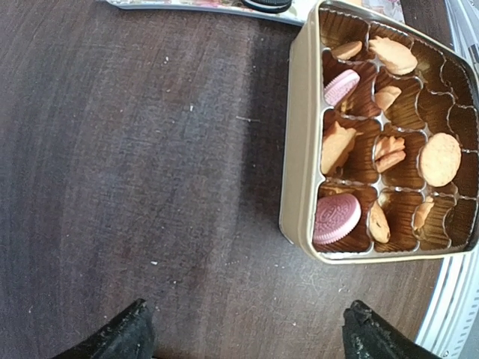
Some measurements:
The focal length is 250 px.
- Say someone nudges the round tan cookie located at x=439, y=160 straight toward the middle of the picture. Would it slide right or left?
A. right
B. left
- B
- To approach the round tan cookie from its side facing away from the gripper, should you come in from the right or left, in the camera's view?
A. right
B. left
- A
- Pulling the gold tin located at x=438, y=101 to centre it in the picture: is the leading edge its right or left side?
A. right
B. left
- B
